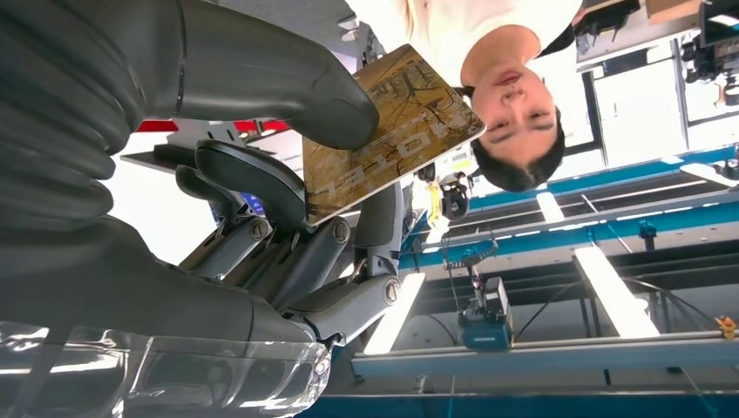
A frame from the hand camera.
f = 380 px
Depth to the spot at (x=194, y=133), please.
The depth is 136.5cm.
